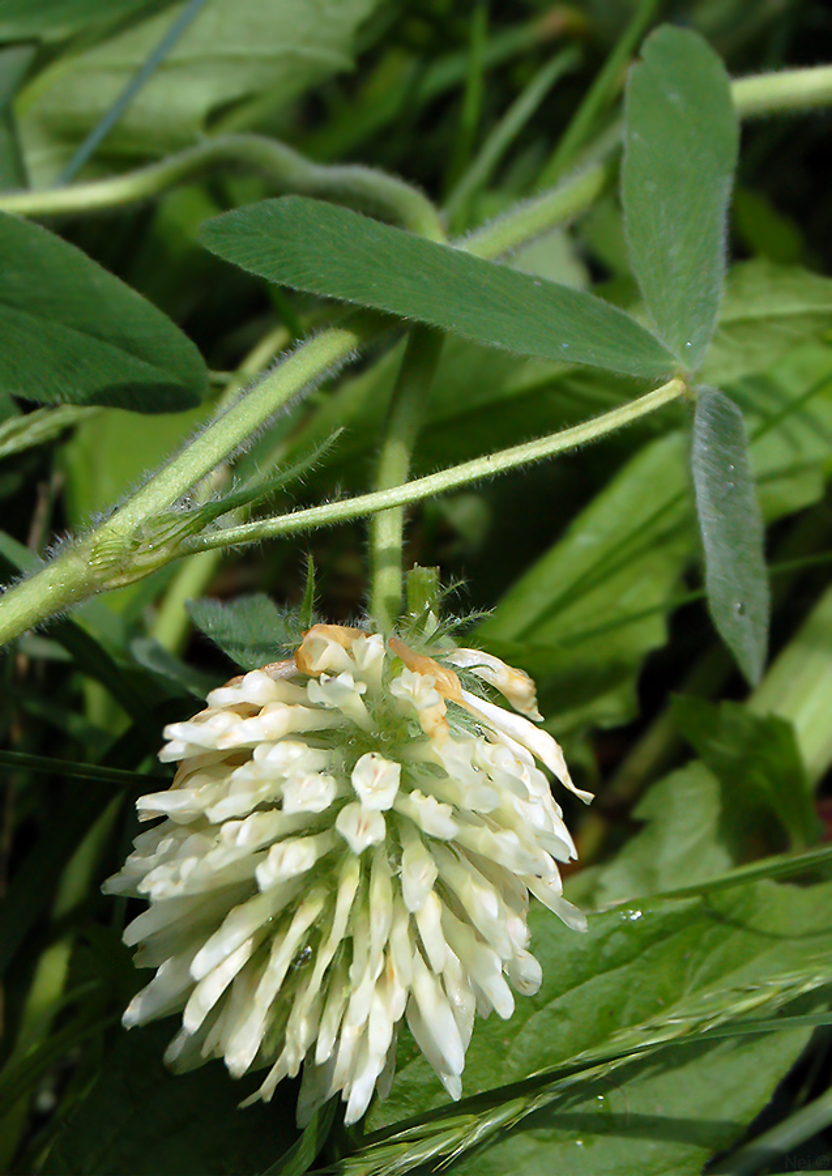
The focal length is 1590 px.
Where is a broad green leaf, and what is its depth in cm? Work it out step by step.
Pixel: (431, 282)
Opposite edges: (208, 224), (670, 357)
Apparent span = sqrt((670 - 208)^2 + (357 - 224)^2) = 481 px
Actual span ≈ 2.7 cm
Depth = focal length * actual span / apparent span = 1590 * 2.7 / 481 = 8.9 cm
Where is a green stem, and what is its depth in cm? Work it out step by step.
Pixel: (447, 477)
Opposite edges: (192, 548), (686, 391)
Apparent span = sqrt((686 - 192)^2 + (548 - 391)^2) = 518 px
Actual span ≈ 2.7 cm
Depth = focal length * actual span / apparent span = 1590 * 2.7 / 518 = 8.3 cm
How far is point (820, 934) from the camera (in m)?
0.096
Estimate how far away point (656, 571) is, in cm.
11.6
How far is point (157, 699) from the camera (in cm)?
10.0
